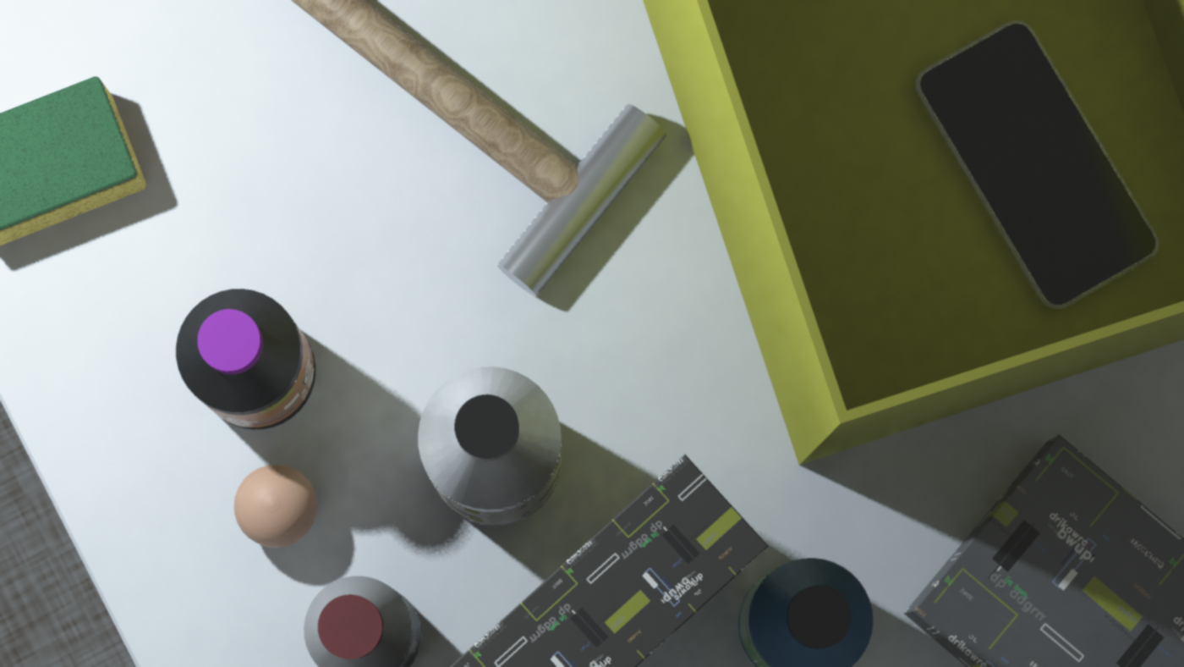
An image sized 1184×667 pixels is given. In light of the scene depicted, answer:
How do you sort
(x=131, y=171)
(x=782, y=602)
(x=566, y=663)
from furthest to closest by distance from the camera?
(x=131, y=171), (x=782, y=602), (x=566, y=663)

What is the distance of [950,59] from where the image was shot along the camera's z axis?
1491 millimetres

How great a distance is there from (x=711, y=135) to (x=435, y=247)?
0.590ft

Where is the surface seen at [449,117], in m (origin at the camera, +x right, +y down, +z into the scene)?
(-0.075, -0.114, 1.474)

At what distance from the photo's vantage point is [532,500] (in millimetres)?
1375

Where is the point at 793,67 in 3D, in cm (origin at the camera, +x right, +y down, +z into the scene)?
(10.8, -14.2, 149.8)

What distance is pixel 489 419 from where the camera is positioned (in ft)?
4.240

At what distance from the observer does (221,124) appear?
149.3 cm

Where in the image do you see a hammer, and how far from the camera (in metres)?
(504,139), 1.468 metres

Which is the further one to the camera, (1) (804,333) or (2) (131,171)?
(2) (131,171)

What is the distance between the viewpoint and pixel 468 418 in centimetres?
129.2

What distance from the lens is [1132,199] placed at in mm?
1482

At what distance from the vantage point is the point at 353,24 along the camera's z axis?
58.09 inches

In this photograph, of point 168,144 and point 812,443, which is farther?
point 168,144

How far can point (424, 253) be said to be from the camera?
1.485 metres

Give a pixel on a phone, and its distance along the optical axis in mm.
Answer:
(1036, 165), 1484 mm

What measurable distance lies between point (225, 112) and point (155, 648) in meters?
0.286

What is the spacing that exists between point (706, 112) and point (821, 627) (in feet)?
0.850

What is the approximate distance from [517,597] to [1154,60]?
445 mm
